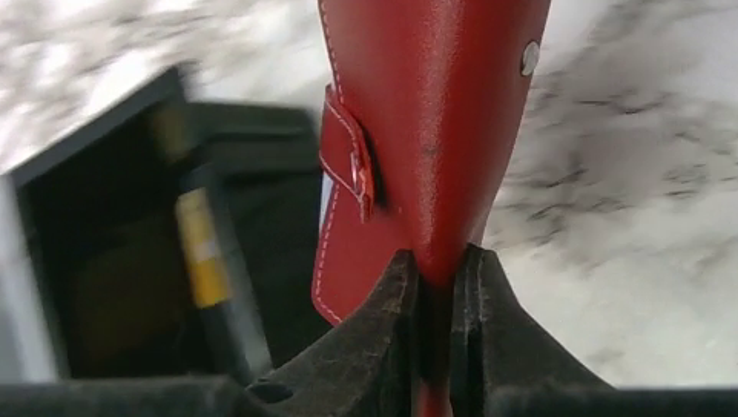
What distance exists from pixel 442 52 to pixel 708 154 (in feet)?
0.453

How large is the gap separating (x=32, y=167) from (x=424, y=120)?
0.225 m

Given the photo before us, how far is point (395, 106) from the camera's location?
5.03 inches

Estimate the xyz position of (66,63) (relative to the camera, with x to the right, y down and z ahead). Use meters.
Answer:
(-0.173, -0.085, 0.414)

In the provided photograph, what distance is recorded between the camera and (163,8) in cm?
36.1

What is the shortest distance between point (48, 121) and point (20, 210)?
0.143 m

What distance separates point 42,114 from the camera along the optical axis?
0.430m

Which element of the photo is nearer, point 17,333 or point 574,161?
point 574,161

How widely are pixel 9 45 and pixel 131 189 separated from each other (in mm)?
241

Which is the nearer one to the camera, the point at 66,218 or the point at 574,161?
the point at 574,161

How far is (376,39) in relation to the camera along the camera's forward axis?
12.5cm

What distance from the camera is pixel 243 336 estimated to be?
230 mm

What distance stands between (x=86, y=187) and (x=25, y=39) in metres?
0.207

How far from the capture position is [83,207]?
28.7 cm

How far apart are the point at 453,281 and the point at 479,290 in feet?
0.066

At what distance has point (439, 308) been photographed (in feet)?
0.436

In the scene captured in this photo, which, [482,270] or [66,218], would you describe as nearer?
[482,270]

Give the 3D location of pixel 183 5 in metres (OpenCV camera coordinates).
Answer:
(-0.093, -0.104, 0.353)

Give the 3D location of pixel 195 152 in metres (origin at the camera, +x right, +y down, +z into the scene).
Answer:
(-0.057, -0.019, 0.236)

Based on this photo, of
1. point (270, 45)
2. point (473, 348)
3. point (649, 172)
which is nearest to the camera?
point (473, 348)

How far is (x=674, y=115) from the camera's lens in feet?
0.698

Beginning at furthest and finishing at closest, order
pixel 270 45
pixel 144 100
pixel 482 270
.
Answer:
1. pixel 270 45
2. pixel 144 100
3. pixel 482 270

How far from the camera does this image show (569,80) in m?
0.234
